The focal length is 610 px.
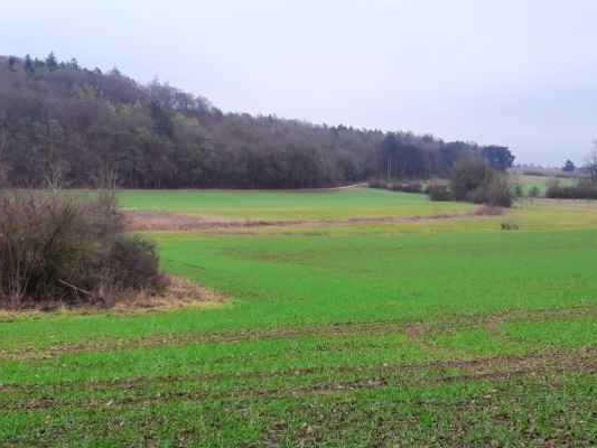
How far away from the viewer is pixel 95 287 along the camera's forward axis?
76.6ft

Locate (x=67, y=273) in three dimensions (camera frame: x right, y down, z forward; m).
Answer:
(-8.57, 1.85, 22.87)

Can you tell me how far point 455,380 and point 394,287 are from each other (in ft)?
54.7

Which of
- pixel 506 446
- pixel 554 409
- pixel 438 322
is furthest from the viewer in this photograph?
pixel 438 322

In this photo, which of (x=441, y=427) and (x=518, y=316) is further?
(x=518, y=316)

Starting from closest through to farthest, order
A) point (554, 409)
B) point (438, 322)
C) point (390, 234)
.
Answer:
point (554, 409), point (438, 322), point (390, 234)

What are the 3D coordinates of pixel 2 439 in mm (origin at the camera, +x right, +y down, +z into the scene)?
(-3575, 2608, 7455)

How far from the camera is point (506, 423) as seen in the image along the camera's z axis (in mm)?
7873

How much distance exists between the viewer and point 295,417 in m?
8.24

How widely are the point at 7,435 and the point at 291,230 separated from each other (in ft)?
195

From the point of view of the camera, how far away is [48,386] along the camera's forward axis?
9.92m

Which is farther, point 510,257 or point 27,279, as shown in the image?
point 510,257

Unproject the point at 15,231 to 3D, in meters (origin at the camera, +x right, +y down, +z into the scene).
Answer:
(-10.21, 0.26, 22.21)

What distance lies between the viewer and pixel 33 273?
22.4 meters

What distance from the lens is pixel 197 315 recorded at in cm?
1938

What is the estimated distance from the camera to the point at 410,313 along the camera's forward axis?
1846 cm

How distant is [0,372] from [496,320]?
12313 millimetres

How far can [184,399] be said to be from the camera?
360 inches

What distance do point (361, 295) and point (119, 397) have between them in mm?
15293

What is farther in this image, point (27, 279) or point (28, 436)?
point (27, 279)

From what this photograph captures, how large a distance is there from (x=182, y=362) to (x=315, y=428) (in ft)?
15.0

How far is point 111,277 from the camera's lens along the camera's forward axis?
24165 mm

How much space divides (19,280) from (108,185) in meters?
23.6
